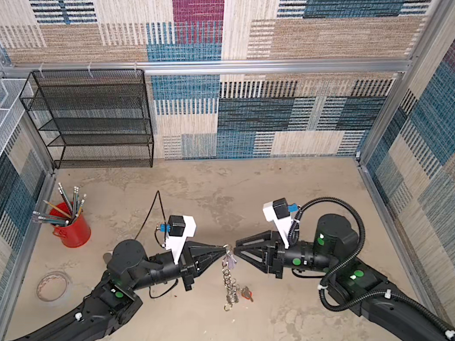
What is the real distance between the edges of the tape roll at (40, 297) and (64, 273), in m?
0.084
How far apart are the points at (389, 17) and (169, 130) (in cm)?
71.8
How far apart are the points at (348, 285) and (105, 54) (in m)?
0.852
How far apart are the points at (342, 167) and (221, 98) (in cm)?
53.3
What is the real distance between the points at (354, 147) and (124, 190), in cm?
87.0
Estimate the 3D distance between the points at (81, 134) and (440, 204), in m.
1.128
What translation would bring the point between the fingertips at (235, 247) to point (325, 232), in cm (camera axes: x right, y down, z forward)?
14.4, -4.8, -11.6
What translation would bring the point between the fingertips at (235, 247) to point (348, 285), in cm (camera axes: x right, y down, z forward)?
18.3, 4.5, -12.2
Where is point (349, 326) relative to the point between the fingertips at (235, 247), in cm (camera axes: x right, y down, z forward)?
31.7, 23.0, 15.7
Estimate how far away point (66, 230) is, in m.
0.938
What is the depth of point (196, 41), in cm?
91.6
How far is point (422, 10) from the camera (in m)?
0.858
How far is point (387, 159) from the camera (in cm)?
112.5
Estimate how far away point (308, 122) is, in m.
1.158
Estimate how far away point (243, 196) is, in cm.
113.9
